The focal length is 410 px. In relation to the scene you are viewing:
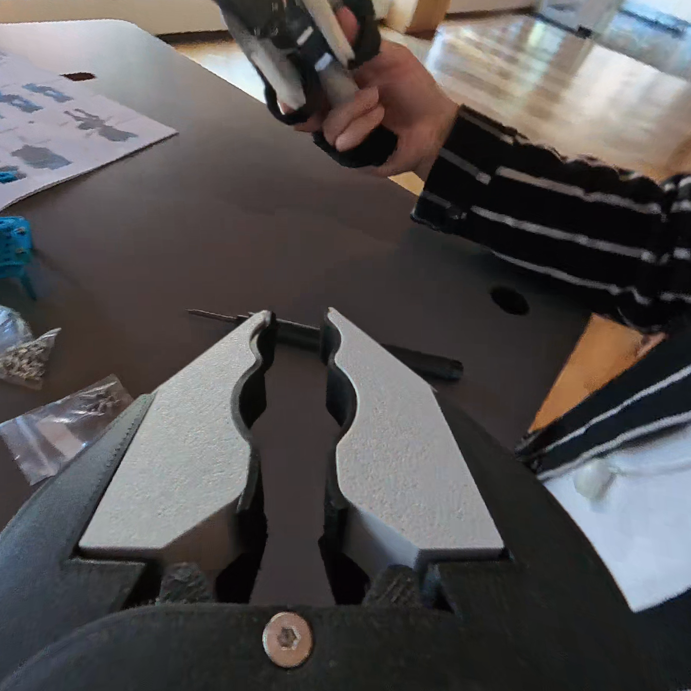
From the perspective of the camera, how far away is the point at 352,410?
93 millimetres

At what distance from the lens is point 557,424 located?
0.298m

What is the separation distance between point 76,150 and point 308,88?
8.98 inches

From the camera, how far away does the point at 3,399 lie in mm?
204

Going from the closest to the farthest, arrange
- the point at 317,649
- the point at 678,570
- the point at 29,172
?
the point at 317,649, the point at 678,570, the point at 29,172

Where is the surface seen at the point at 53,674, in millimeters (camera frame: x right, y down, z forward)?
(-34, 38, 43)

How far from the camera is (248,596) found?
7.27 inches

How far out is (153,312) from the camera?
0.887 feet

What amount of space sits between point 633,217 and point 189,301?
367 millimetres

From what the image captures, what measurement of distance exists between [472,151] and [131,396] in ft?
1.059

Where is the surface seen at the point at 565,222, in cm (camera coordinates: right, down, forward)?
(18.2, -10.4, 37.7)

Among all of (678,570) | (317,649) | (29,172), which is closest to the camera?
(317,649)

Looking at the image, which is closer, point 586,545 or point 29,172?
point 586,545

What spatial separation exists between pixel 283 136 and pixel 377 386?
0.473 meters

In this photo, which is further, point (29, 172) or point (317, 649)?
point (29, 172)

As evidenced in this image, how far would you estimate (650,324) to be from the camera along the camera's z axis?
16.04 inches

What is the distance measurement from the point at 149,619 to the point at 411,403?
0.063 meters

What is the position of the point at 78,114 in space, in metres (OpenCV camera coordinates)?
(-0.278, -0.239, 0.401)

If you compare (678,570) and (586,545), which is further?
(678,570)

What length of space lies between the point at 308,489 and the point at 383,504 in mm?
166

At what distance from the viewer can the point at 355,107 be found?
309mm

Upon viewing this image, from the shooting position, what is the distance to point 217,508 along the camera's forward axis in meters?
0.067

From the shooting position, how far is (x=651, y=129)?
5.080 meters
